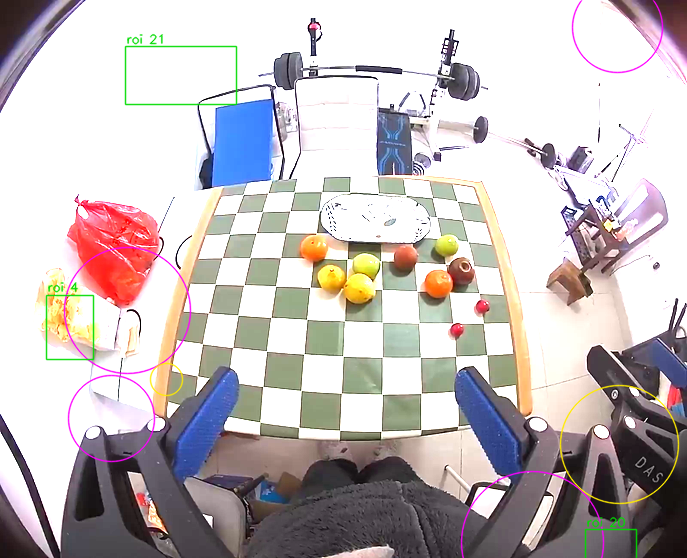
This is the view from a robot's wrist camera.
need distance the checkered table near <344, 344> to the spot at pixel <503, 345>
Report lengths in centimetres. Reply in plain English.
Roughly 36.3 cm.
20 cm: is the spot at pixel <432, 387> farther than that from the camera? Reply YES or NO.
YES
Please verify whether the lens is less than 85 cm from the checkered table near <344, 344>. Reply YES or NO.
YES
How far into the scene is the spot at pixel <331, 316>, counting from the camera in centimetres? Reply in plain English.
54.8 cm.
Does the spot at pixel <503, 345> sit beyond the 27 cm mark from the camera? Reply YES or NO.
YES
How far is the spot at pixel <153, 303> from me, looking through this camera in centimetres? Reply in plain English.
Looks like 56.2 cm.
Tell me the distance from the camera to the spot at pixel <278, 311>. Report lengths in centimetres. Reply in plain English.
Somewhere near 55.2 cm.
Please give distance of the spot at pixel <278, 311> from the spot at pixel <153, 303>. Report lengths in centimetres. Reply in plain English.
About 36.4 cm apart.
